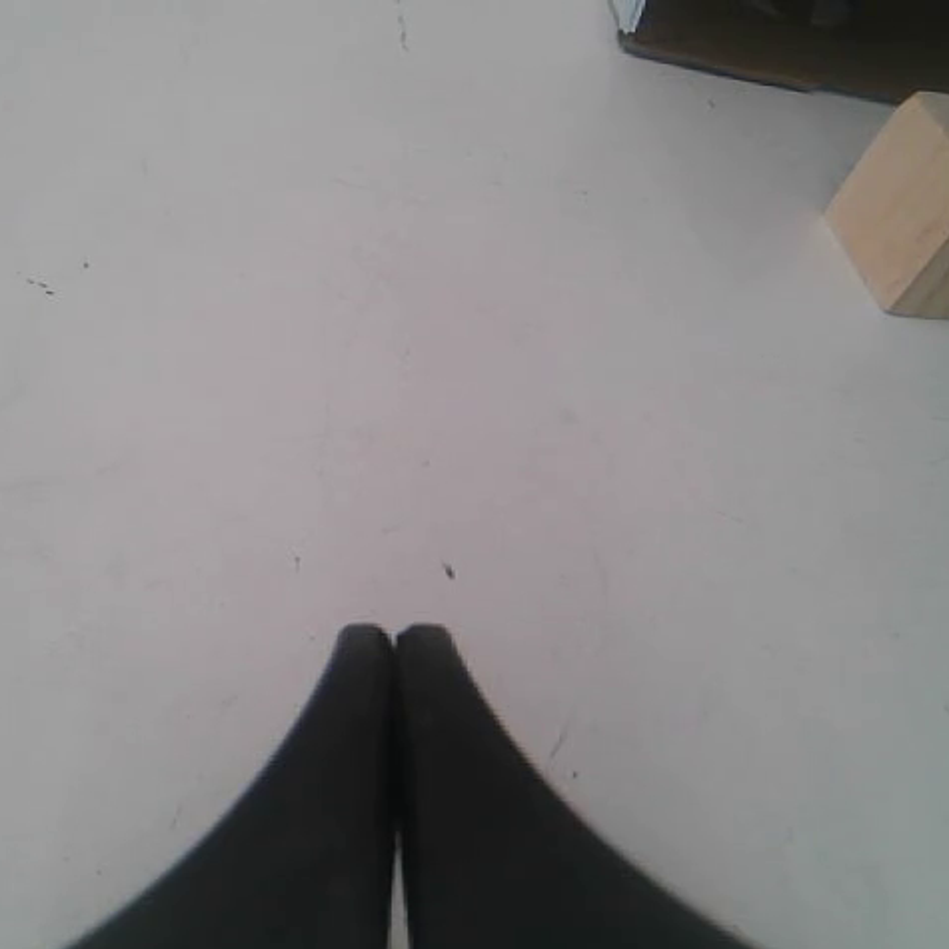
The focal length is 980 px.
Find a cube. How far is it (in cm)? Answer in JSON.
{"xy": [938, 204], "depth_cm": 40.2}
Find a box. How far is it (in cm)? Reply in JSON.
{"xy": [784, 50], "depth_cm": 53.7}
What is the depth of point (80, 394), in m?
0.299
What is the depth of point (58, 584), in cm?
25.3
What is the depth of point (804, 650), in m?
0.300
